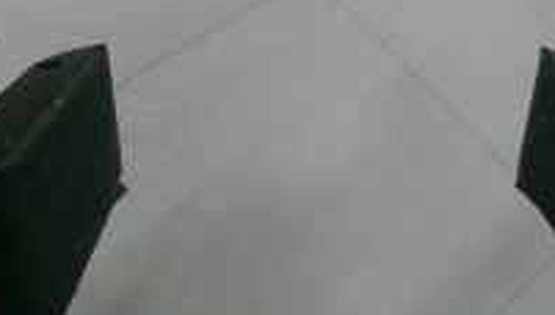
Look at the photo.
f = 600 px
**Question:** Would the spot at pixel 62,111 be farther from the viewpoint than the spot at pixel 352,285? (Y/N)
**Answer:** N.

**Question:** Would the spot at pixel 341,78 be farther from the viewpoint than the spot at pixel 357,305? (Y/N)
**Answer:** Y.

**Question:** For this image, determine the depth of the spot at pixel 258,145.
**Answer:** I'd estimate 14cm.

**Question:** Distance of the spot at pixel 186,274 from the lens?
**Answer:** It's 13cm away.

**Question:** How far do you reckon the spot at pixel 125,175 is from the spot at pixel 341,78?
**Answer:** Close to 6cm.

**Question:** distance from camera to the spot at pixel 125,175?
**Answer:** 13cm.

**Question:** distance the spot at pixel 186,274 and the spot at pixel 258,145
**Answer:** Somewhere around 3cm.

